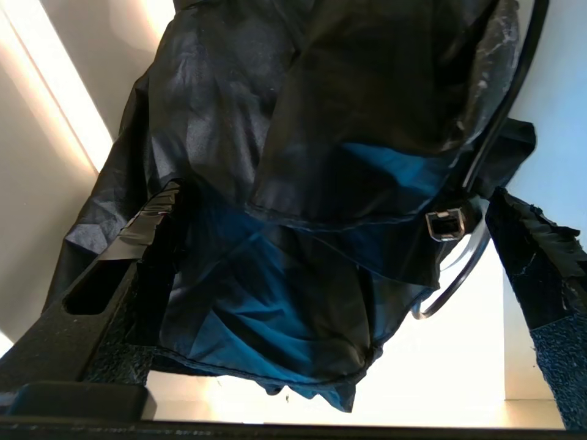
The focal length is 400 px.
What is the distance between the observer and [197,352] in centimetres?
12.3

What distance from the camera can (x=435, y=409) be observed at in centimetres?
28.1

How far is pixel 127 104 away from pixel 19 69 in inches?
1.23

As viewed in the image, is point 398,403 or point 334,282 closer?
point 334,282

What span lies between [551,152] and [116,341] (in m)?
0.18

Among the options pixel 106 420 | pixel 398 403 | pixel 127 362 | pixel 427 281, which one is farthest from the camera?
pixel 398 403

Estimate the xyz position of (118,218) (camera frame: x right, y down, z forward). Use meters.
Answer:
(-0.054, 0.000, 0.124)

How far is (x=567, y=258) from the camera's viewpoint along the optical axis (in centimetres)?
8.7

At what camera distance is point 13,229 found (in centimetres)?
11.7

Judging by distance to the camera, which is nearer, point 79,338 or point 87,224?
point 79,338

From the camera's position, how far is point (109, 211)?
0.410ft

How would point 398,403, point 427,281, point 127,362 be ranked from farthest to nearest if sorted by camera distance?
point 398,403, point 427,281, point 127,362

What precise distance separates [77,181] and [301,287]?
0.09 metres

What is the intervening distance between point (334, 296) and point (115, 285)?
0.189ft

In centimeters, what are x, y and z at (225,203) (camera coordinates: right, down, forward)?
(-1.9, -0.5, 11.0)

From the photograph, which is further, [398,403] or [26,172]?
[398,403]

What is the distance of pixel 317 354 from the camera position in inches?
4.63

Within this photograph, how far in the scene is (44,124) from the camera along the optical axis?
0.13m

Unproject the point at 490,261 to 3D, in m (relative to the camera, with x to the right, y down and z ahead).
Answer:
(0.104, 0.022, 0.205)

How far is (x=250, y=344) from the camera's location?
0.12m

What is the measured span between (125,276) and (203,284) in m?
0.04

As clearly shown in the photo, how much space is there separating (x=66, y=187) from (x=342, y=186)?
3.92 inches

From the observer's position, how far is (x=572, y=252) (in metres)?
0.09
